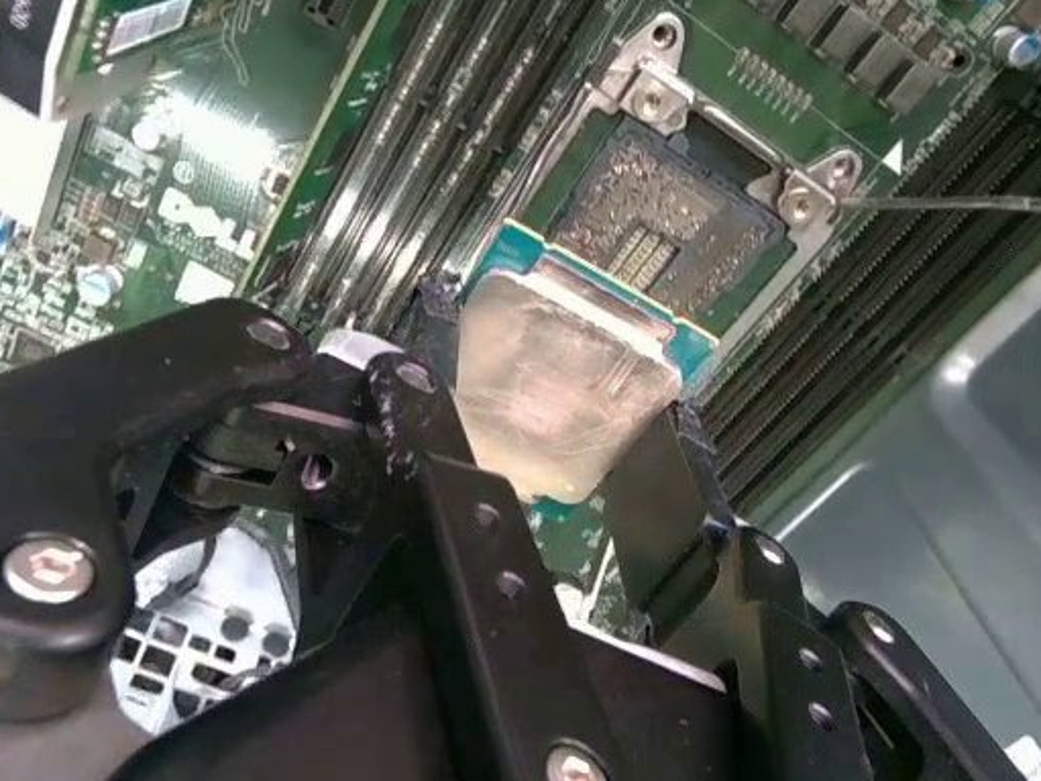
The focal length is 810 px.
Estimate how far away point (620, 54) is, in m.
0.184
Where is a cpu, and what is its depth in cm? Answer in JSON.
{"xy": [551, 366], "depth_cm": 14.5}
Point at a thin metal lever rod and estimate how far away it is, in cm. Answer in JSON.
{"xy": [999, 200], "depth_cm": 19.9}
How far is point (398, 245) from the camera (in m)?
0.209
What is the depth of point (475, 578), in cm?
7.7
